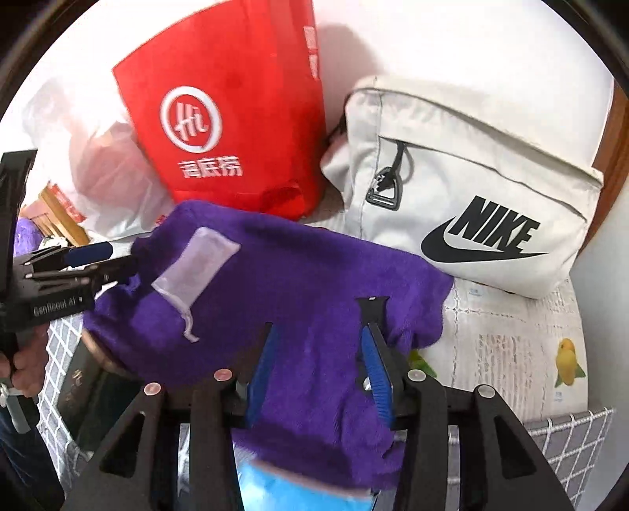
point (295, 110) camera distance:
194 mm.
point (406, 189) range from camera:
198 mm.
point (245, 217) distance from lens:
273 mm.
